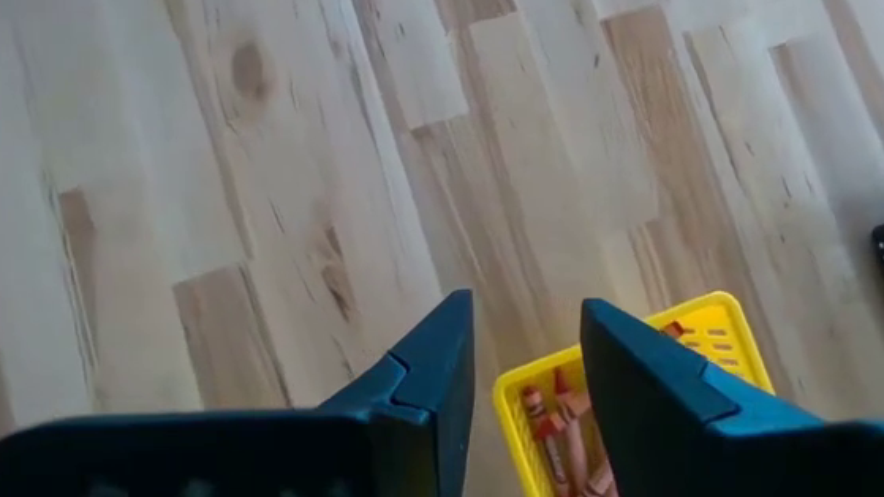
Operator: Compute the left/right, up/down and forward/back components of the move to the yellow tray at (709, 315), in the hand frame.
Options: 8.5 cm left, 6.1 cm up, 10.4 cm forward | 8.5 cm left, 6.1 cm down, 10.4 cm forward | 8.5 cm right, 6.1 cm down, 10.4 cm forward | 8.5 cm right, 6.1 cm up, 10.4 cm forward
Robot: 8.5 cm right, 6.1 cm down, 10.4 cm forward
